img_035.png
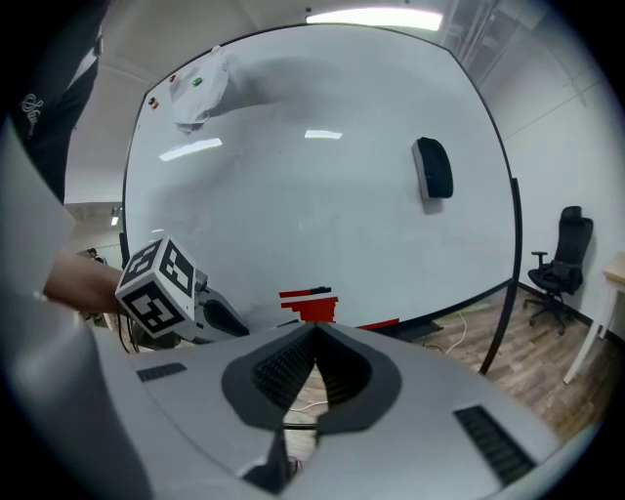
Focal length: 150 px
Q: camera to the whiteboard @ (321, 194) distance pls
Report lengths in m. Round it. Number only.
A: 0.24
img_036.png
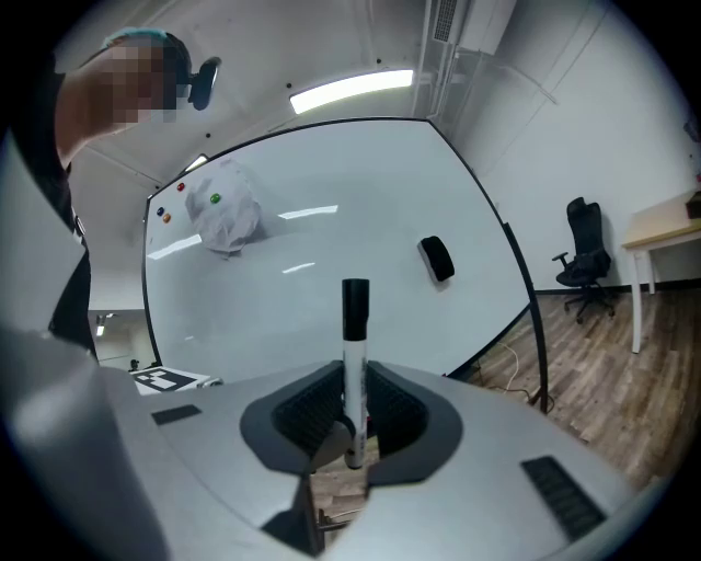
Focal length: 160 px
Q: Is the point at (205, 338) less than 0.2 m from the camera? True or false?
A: False
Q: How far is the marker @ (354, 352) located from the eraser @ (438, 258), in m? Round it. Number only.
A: 0.36
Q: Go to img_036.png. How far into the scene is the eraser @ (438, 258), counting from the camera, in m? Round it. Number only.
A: 0.38
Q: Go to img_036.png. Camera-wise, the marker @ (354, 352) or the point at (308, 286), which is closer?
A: marker @ (354, 352)
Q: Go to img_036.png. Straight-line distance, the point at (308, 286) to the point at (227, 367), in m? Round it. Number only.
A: 0.27
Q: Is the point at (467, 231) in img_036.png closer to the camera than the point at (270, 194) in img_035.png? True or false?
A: False
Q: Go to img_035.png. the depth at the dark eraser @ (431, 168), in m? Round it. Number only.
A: 0.20
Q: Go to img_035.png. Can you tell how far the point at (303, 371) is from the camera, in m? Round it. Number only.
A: 0.08
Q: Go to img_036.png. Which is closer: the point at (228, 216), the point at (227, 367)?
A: point at (227, 367)
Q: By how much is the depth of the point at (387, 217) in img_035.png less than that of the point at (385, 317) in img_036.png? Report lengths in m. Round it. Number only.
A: 0.13
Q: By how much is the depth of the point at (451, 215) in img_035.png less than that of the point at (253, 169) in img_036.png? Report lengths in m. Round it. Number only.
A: 0.16
